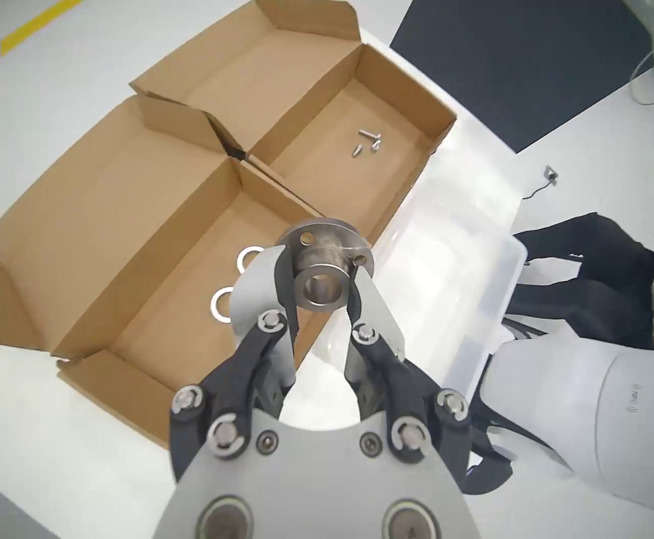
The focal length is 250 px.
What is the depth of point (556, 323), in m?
1.155
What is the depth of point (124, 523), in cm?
27.3
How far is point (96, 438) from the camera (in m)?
0.283
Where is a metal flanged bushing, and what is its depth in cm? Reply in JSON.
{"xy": [325, 247], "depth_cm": 11.9}
